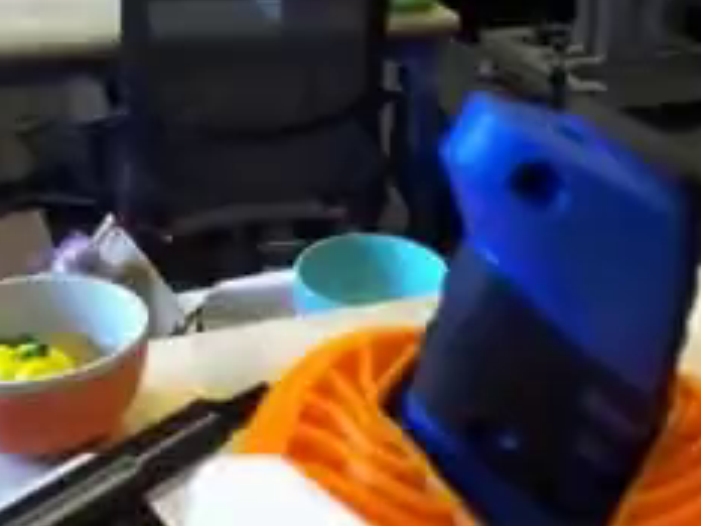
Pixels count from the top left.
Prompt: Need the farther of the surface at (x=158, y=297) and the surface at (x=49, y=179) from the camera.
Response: the surface at (x=49, y=179)

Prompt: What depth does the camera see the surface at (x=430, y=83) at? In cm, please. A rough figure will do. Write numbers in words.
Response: two hundred thirty-four centimetres

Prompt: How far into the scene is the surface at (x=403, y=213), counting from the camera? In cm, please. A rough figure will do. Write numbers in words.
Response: two hundred fifty centimetres

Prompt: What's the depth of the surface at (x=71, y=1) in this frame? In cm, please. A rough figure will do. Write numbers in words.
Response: two hundred fourteen centimetres

